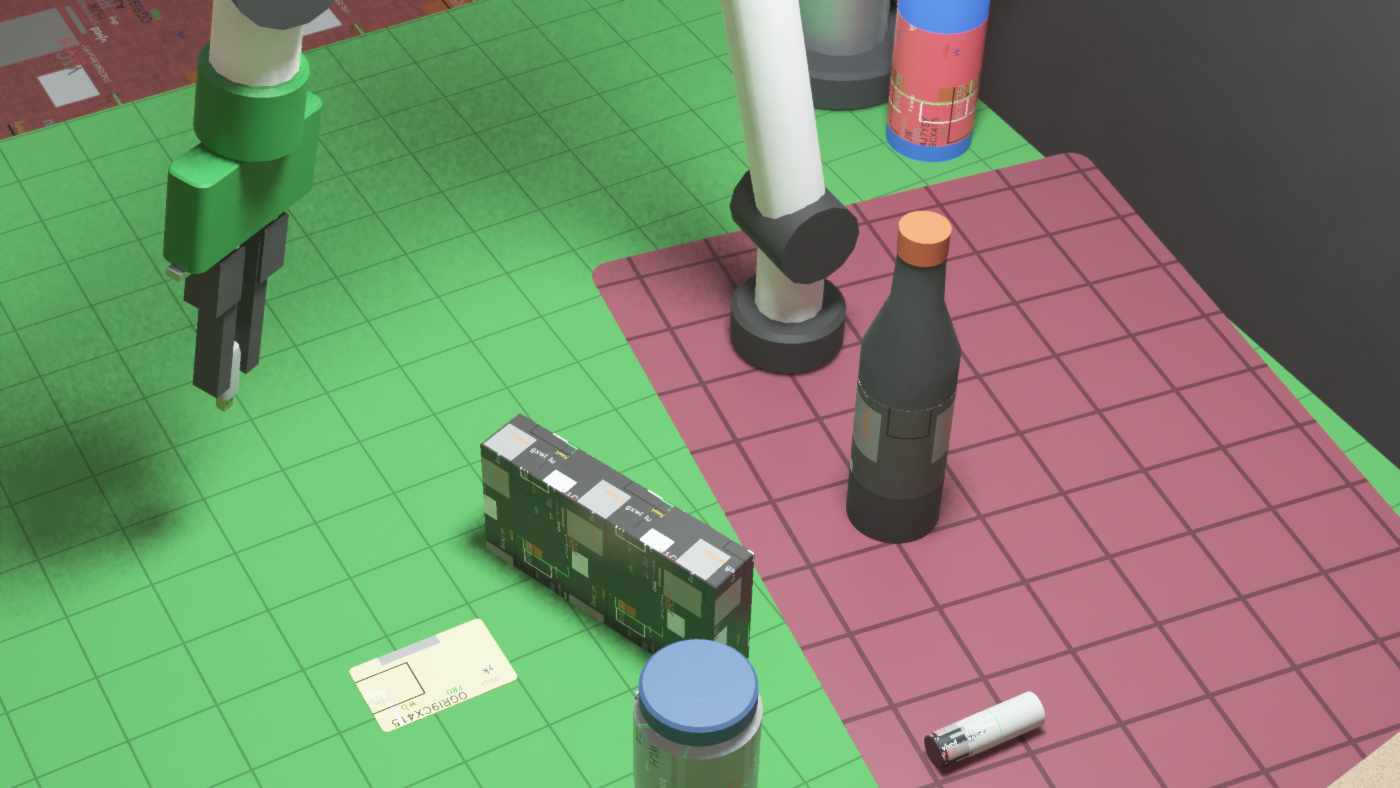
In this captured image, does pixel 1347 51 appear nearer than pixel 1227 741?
No

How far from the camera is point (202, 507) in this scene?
1.41 meters

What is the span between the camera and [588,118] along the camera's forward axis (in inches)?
67.90

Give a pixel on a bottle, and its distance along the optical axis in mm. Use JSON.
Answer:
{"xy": [906, 393], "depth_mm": 1311}

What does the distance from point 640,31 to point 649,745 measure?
836mm

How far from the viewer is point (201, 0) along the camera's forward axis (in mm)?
2959

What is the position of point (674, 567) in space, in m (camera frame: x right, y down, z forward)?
(-0.014, 0.099, 1.261)

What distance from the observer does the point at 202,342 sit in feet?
4.12

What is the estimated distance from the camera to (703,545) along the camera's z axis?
1.27 m

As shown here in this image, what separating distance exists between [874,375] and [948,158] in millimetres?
423

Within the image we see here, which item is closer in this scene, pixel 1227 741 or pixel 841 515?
pixel 1227 741

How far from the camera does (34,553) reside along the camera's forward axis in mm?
1378

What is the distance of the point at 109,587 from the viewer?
53.51 inches

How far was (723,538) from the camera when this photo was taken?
1.27 meters

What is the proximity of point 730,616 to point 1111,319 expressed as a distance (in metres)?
0.43

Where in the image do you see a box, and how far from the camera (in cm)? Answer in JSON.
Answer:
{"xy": [611, 543], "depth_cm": 129.0}

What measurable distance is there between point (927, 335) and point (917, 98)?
409 millimetres

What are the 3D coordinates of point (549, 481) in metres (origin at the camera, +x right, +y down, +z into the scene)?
(-0.088, 0.051, 1.303)

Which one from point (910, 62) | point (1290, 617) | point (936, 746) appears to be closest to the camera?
point (936, 746)
